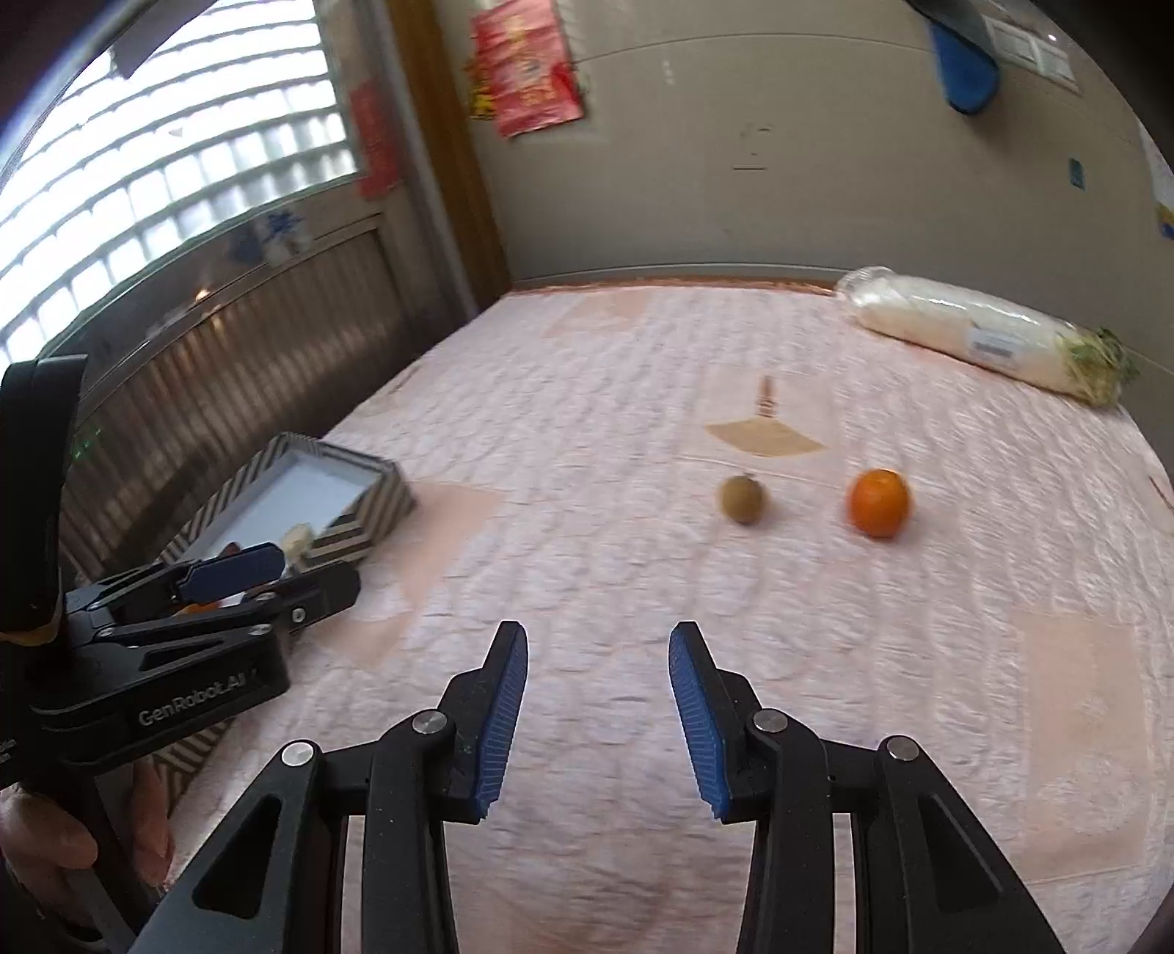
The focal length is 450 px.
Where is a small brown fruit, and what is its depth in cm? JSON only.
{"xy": [743, 500], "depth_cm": 21.1}
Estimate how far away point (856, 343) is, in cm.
34.1
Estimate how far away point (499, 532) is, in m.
0.254
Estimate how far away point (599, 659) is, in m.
0.185
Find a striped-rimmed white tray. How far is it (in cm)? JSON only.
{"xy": [382, 507], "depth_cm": 26.3}
